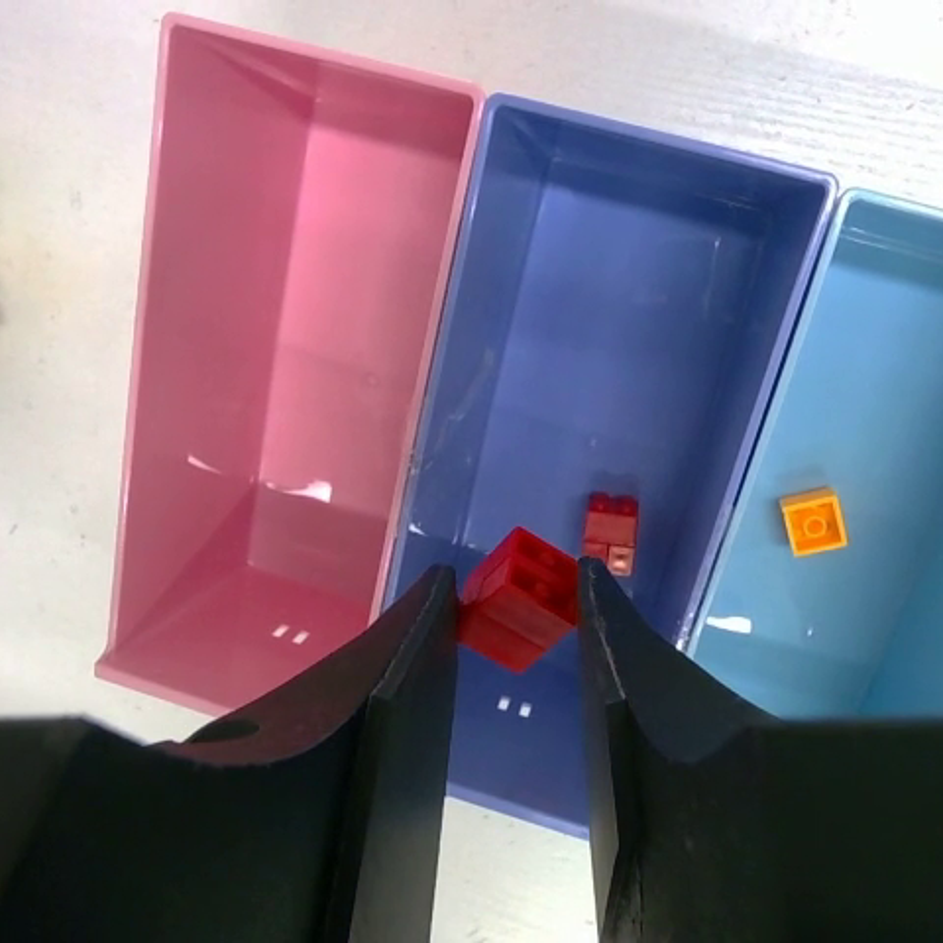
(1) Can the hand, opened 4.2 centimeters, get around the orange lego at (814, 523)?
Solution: yes
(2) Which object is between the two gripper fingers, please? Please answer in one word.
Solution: Brick
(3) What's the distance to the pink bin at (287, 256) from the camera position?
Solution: 24.3 centimeters
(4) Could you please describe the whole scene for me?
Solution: Three rectangular plastic bins, pink, dark blue and light blue, sit side by side on a pale surface. A black gripper holds a red toy brick above the dark blue bin, which has more red brick pieces inside. The light blue bin holds an orange brick, and the pink one looks empty.
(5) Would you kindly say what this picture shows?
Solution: A black two-fingered gripper is holding a red toy brick over a row of colourful plastic bins.
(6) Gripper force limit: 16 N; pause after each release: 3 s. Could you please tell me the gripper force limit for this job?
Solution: 16 N
